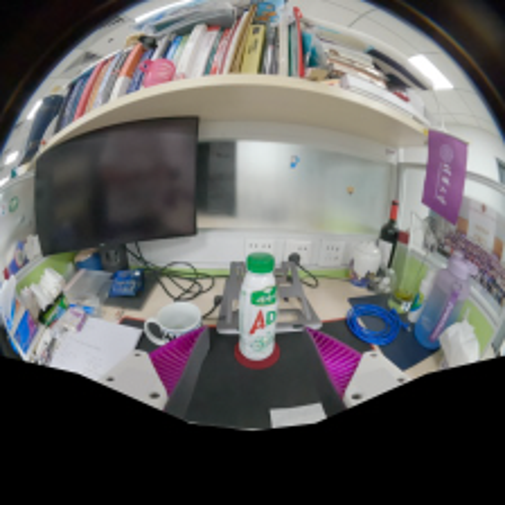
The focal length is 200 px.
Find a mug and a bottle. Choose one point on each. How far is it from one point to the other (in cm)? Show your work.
Mug: pixel (176, 319), depth ≈ 33.4 cm
Bottle: pixel (258, 291), depth ≈ 28.0 cm
Difference in the image plane ≈ 16.5 cm
Depth difference = 33.4 - 28.0 = 5.4 cm
Straight-line distance = √(difference in the image plane² + depth difference²) = √(16.5² + 5.4²) = 17.4 cm
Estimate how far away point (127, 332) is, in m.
0.341
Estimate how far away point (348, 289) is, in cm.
55.7
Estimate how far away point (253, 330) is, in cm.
29.9
